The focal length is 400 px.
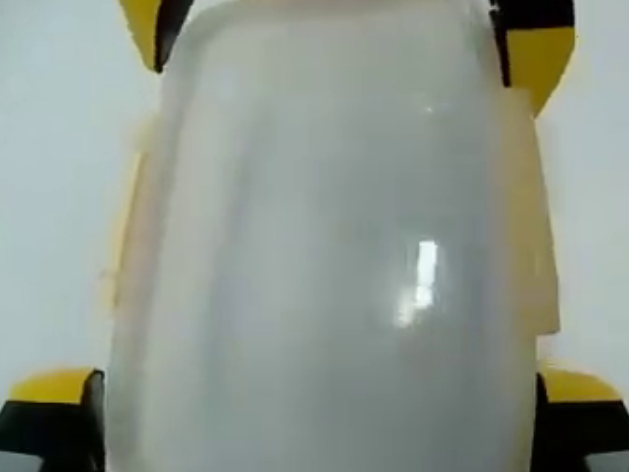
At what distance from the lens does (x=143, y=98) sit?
0.22 m

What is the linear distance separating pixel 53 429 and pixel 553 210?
197mm

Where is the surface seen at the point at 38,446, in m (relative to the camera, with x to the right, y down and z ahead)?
(-0.074, 0.060, 0.077)

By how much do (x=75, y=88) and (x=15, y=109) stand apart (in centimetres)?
9.3

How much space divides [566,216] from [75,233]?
0.835 ft

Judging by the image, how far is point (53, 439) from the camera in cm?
8.3

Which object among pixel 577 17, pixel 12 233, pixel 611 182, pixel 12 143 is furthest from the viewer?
pixel 12 143

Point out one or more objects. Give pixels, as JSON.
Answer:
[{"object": "clear plastic food container", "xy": [328, 298]}]

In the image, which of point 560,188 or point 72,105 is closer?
point 560,188

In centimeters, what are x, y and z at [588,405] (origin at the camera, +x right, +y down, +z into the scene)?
(8.8, 5.9, 9.8)

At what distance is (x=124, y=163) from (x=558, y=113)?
0.764ft

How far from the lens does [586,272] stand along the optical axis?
13.5 centimetres

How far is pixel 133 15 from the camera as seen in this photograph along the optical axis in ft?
0.36

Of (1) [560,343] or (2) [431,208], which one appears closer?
(1) [560,343]

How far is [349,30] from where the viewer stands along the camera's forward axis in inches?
7.88

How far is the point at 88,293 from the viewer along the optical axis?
0.19 metres

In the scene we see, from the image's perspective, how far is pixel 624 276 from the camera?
0.13 m

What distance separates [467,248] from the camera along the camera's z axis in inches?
6.60
